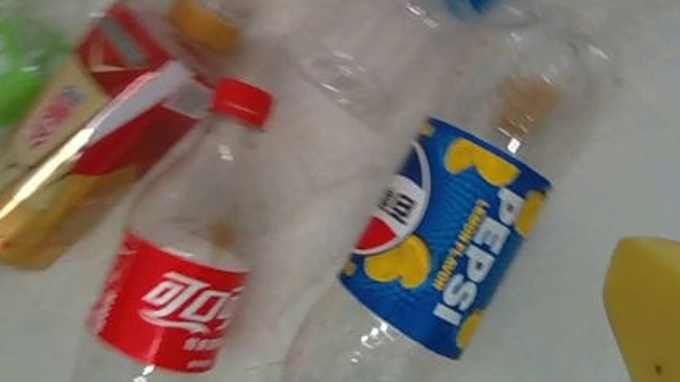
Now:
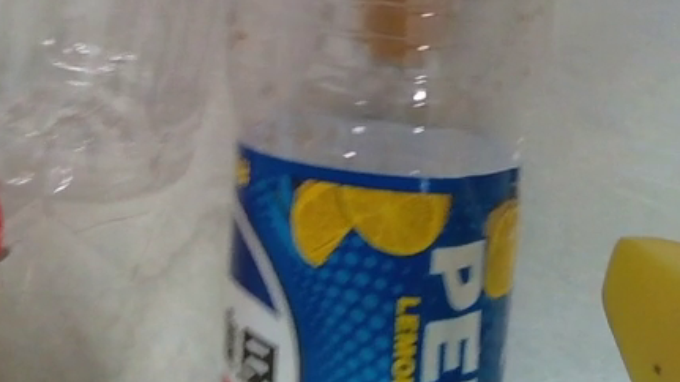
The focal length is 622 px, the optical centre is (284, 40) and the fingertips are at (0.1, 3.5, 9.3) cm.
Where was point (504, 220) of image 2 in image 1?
[534, 201]
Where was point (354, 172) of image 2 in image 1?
[484, 142]
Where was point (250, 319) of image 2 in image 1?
[404, 190]
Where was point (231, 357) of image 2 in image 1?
[385, 206]
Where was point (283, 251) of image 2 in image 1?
[437, 163]
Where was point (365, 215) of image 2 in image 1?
[480, 161]
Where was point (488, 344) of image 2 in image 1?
[506, 248]
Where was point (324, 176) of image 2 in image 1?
[470, 138]
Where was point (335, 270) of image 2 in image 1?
[457, 177]
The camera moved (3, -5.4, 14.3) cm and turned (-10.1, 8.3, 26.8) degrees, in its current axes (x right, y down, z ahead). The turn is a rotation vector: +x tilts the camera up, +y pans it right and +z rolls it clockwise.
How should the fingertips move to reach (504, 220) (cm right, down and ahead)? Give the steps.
In image 1: (534, 201)
Lens distortion: small
With the camera's turn undone = (534, 201) rotated by (10.1, -8.3, -26.8) degrees = (452, -14)
Shift in y = -14 - 220 = -234 px
Pixels from centre = -14 - 40 = -54 px
Depth = (focal length · move down - pixels from centre · move ahead) / shift = (622 · (-5.4) - (-54) · 14.3) / (-234) = (-3358.8 - (-772.2)) / (-234) = -2586.6 / (-234) = 11.1 cm
Right of the camera = (x - centre x) · depth / focal length = (504 - 284) · 11.1 / 622 = 3.9 cm
Down from the camera = (y - centre y) · depth / focal length = (220 - 40) · 11.1 / 622 = 3.2 cm
Offset = (right, down, depth) - fingertips = (3.9, 3.2, 11.1) - (0.1, 3.5, 9.3) = (3.8, -0.3, 1.8) cm
Is that point where the fingertips would close? no
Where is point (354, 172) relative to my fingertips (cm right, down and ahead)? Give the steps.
In image 1: (484, 142)
Lens distortion: small
With the camera's turn undone = (484, 142) rotated by (10.1, -8.3, -26.8) degrees = (390, -43)
Shift in y = -43 - 172 = -215 px
Pixels from centre = -43 - 40 = -83 px
Depth = (focal length · move down - pixels from centre · move ahead) / shift = (622 · (-5.4) - (-83) · 14.3) / (-215) = (-3358.8 - (-1186.9)) / (-215) = -2171.9 / (-215) = 10.1 cm
Right of the camera = (x - centre x) · depth / focal length = (354 - 284) · 10.1 / 622 = 1.1 cm
Down from the camera = (y - centre y) · depth / focal length = (172 - 40) · 10.1 / 622 = 2.1 cm
Offset = (right, down, depth) - fingertips = (1.1, 2.1, 10.1) - (0.1, 3.5, 9.3) = (1.0, -1.4, 0.8) cm
Is that point where the fingertips would close? maybe
